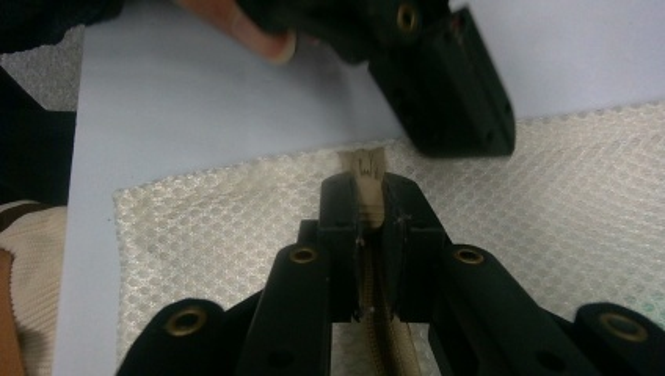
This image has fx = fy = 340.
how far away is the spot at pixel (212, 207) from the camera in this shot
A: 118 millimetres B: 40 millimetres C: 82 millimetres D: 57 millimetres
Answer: A
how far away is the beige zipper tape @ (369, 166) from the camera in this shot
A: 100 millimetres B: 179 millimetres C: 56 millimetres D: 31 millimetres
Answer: A
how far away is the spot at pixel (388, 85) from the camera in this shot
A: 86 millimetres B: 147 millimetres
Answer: A
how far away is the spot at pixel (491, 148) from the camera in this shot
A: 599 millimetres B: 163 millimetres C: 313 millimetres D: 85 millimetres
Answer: D
